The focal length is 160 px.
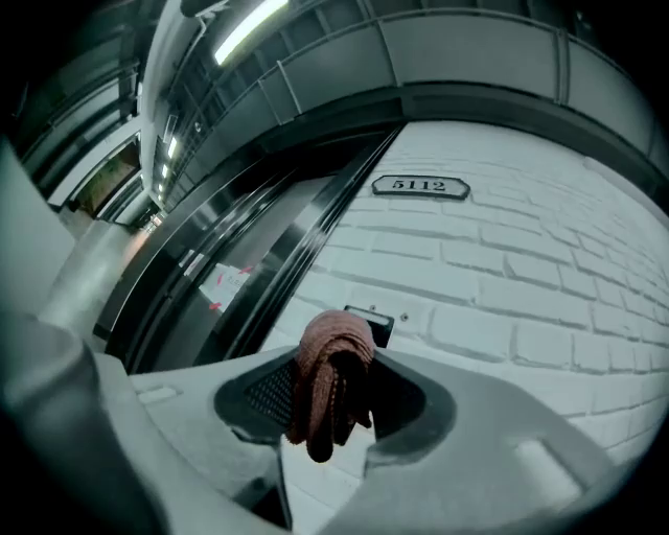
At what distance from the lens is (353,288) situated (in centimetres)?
26.1

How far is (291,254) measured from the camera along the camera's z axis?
0.985 ft

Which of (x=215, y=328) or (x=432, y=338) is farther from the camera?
(x=215, y=328)

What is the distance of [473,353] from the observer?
0.477 feet

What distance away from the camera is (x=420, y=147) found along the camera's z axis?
1.888ft

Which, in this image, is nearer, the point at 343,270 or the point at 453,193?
the point at 343,270

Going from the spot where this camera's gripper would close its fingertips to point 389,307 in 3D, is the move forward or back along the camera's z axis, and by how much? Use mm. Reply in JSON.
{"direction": "forward", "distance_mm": 116}

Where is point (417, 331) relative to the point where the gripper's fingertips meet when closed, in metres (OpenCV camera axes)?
(0.116, 0.034, 0.083)

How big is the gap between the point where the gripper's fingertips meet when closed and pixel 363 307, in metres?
0.14

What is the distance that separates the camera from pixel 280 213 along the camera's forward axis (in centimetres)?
96.6

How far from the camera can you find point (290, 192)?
1.17 m

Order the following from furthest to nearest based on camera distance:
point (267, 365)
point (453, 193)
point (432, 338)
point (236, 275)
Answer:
point (236, 275), point (453, 193), point (432, 338), point (267, 365)

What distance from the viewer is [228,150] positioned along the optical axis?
75.45 inches

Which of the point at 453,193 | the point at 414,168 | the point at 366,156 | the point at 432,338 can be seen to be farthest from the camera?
the point at 366,156

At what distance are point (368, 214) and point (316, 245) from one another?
150 mm

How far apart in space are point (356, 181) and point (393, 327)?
430mm

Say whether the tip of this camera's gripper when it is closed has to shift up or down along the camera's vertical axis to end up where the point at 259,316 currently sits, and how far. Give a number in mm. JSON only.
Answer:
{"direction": "down", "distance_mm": 30}

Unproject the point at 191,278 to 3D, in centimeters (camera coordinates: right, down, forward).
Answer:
(-85.9, 6.8, 74.8)

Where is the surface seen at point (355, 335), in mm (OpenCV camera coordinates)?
(11, 37, 81)

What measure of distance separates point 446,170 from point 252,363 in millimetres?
639

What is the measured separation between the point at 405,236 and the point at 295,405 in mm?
307

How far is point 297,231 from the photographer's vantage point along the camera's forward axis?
1.122 ft

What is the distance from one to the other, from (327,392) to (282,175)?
156.6cm

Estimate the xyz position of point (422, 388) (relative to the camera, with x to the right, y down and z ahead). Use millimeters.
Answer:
(36, 51, 51)

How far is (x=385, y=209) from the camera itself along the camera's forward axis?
1.192 ft

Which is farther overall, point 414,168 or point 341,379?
point 414,168
